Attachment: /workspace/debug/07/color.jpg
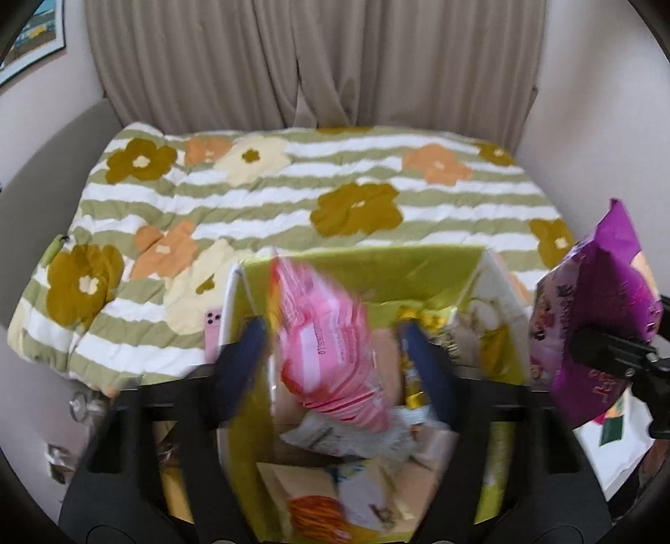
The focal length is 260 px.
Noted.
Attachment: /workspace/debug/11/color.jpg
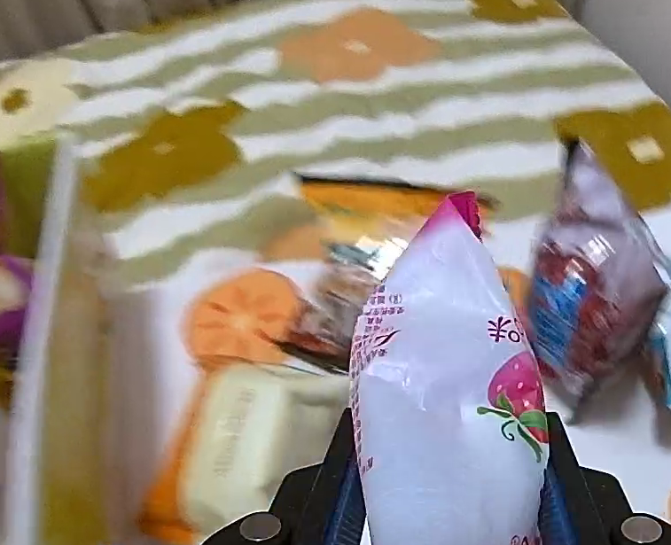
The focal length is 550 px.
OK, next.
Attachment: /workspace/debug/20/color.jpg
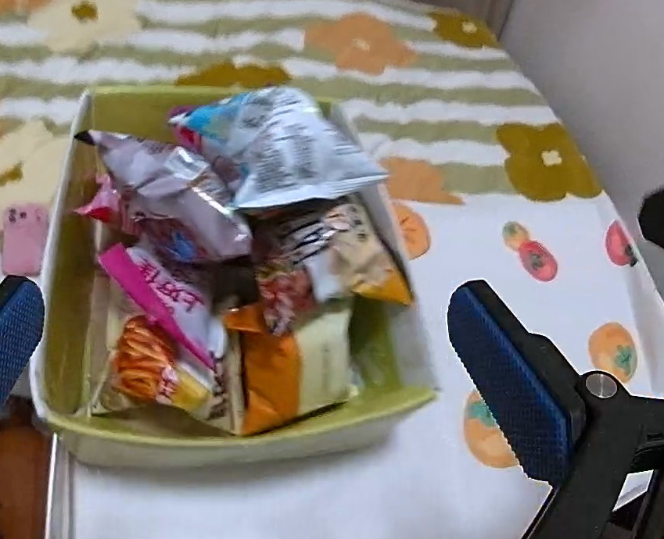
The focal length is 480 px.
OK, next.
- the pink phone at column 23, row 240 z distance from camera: 59.8 cm
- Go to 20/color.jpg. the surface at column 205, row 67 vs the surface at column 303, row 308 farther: the surface at column 205, row 67
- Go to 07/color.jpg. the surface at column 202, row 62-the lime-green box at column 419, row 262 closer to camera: the lime-green box at column 419, row 262
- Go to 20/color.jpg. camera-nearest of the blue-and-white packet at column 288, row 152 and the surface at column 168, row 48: the blue-and-white packet at column 288, row 152
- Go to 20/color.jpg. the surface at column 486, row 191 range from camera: 91.2 cm
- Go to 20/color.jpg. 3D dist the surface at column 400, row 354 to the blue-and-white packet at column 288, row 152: 17.6 cm
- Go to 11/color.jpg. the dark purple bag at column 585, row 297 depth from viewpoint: 24.1 cm
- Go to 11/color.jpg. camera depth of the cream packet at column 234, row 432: 24.5 cm
